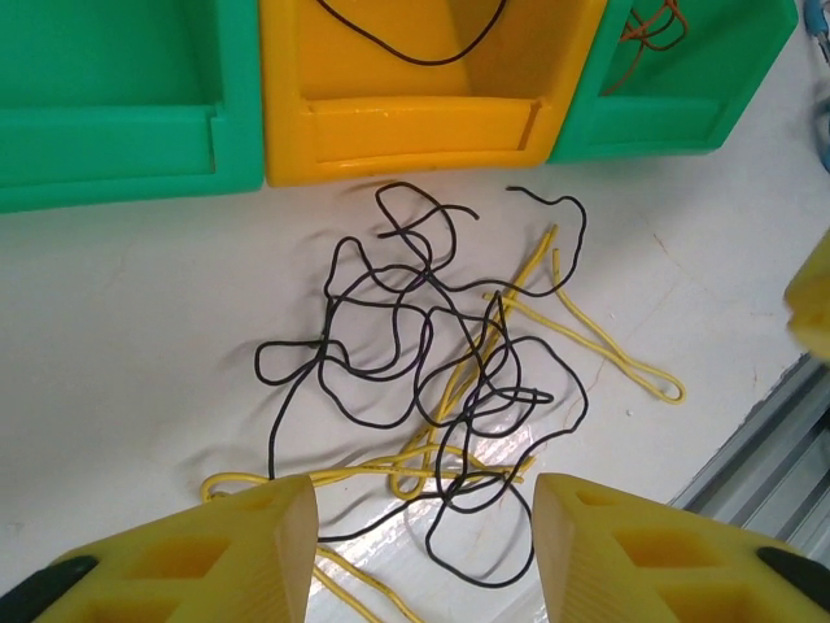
how much do we shift the wrist sideways to center the fingers on the green bin near (125, 94)
Reply in plain English. The sideways correction needed to align the end effector with the green bin near (125, 94) is 0.107 metres left.
For the yellow plastic bin near (353, 110), what's the left/right correction for the gripper? Reply in plain English. The TCP must translate sideways to align with the yellow plastic bin near (353, 110), by 0.023 metres left.
In the direction the fingers point, how far is the green bin near (125, 94) ahead of the jaws? Reply in plain English. Measured along the approach axis, the fingertips are short of the green bin near (125, 94) by 0.126 metres.
How far in front of the end effector tip, along its axis, is the yellow plastic bin near (353, 110)? Reply in plain English. The gripper's remaining advance to be level with the yellow plastic bin near (353, 110) is 0.110 metres.
